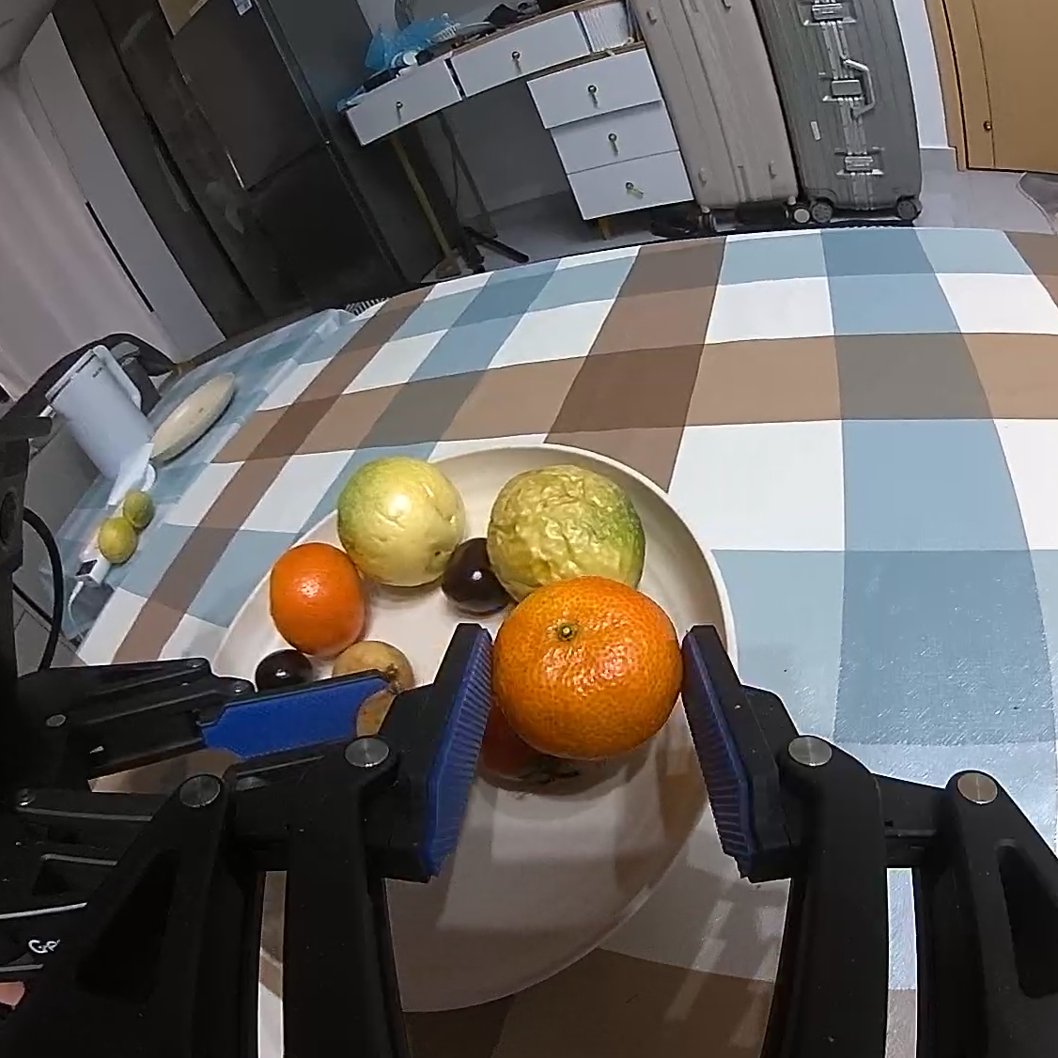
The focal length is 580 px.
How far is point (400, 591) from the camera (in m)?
0.222
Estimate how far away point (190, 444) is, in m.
0.722
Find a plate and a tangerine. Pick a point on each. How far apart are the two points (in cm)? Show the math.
Plate: at (206, 406), depth ≈ 75.3 cm
Tangerine: at (586, 668), depth ≈ 11.0 cm
Gap in the image plane ≈ 62.0 cm
Depth gap = 75.3 - 11.0 = 64.3 cm
Total distance = sqrt(gap in the image plane^2 + depth gap^2) = sqrt(62.0^2 + 64.3^2) = 89.3 cm
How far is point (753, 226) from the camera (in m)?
1.445
